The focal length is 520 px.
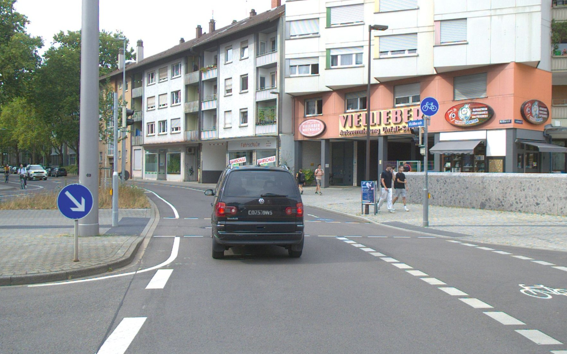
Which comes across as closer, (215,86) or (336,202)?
(336,202)

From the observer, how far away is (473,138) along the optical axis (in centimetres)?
2929

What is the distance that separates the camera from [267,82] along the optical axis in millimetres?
43834

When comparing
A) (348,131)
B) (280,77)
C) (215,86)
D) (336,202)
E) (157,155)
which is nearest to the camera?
(336,202)

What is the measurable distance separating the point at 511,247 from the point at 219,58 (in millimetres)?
39284

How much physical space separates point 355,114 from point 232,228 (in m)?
28.3

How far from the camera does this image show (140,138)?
61389 millimetres

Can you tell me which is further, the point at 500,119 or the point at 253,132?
the point at 253,132

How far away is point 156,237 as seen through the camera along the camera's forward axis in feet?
42.6

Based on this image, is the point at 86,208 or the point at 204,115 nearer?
the point at 86,208

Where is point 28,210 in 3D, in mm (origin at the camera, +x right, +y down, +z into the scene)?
(-9243, 1146, 18795)

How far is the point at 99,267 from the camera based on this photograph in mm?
8605

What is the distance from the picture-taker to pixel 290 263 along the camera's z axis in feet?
31.1

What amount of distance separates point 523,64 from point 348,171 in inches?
674

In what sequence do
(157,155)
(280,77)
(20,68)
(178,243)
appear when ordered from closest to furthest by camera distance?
(178,243)
(280,77)
(157,155)
(20,68)

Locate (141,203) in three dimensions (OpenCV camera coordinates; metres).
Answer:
(-5.60, 1.02, 20.48)

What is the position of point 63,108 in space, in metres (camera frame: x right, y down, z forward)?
(-33.69, -10.00, 79.12)

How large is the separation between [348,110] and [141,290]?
30.9 meters

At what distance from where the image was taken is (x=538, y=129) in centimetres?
2900

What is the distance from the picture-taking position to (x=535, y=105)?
92.9 ft

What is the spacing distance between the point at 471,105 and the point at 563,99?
26.1 ft

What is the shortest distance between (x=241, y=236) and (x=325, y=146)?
30350 millimetres

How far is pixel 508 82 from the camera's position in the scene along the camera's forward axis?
1084 inches
